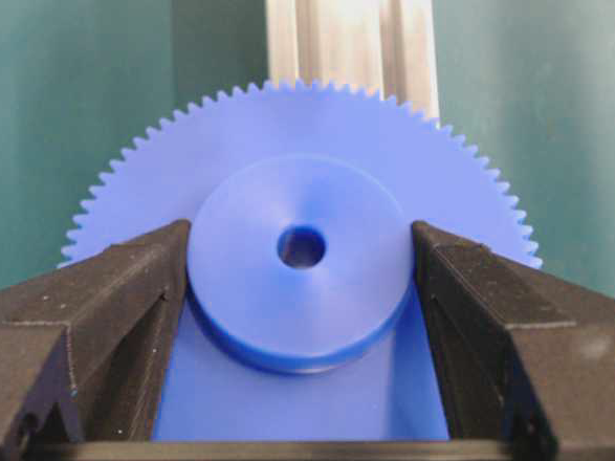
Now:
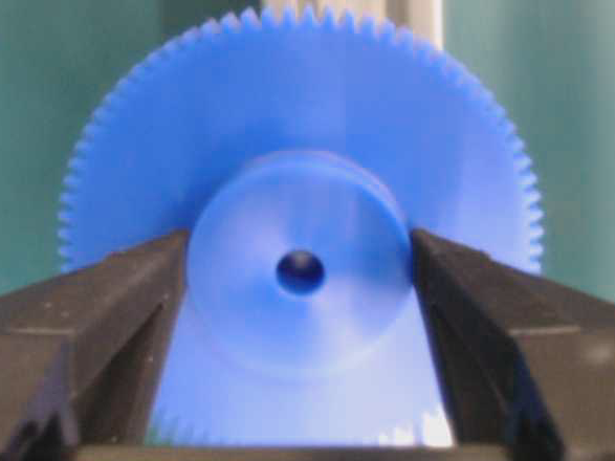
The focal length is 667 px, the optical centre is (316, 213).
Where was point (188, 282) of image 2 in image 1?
moved
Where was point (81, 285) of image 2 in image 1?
on the gripper
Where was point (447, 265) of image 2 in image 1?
on the gripper
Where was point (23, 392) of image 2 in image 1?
on the gripper
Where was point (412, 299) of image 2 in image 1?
moved
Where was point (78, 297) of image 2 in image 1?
on the gripper
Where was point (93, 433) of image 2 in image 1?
on the gripper
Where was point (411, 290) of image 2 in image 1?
moved
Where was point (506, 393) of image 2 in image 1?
on the gripper
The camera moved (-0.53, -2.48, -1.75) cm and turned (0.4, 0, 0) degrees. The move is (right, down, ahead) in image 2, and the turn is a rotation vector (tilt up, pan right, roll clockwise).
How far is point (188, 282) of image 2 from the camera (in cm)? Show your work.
In image 1: it moved, so can't triangulate
Depth: about 16.1 cm
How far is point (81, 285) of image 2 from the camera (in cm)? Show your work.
In image 1: it moves with the camera, so can't triangulate
Depth: about 11.7 cm
